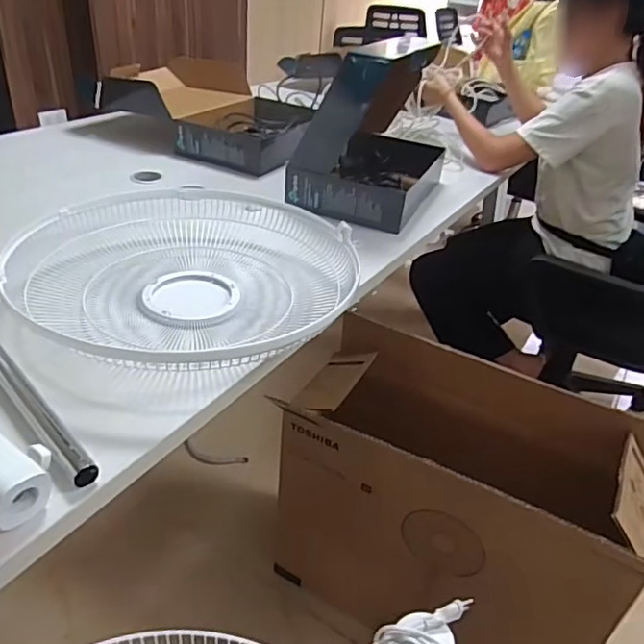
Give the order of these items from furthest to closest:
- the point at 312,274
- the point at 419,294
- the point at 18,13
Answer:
1. the point at 18,13
2. the point at 419,294
3. the point at 312,274

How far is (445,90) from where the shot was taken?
1.357 m

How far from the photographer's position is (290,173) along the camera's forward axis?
1.010m

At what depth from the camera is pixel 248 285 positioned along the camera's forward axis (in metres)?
0.793

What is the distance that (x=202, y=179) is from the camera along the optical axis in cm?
112.4

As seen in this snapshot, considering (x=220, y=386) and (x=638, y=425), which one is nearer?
(x=220, y=386)

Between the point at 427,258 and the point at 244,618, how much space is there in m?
1.043

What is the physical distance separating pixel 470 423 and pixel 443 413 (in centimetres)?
5.2

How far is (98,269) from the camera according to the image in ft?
2.514

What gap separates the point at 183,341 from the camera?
0.731 meters

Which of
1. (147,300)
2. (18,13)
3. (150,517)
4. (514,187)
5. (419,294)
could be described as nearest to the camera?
(147,300)

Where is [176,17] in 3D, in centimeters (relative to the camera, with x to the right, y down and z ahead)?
(-55.9, -116.7, 213.7)

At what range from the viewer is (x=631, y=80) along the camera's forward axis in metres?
1.147

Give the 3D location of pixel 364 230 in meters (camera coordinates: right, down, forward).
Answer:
(0.078, -0.167, 1.016)

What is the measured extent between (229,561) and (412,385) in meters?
0.596

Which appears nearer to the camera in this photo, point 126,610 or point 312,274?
point 312,274

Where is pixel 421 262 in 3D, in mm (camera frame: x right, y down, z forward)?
(292, -173, 1633)

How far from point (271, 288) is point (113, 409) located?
0.978 feet

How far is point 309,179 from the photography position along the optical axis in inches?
39.60

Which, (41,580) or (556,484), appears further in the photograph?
(41,580)

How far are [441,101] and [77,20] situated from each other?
1425mm

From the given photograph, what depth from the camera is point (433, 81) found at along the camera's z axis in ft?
4.506

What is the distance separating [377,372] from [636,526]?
479 millimetres
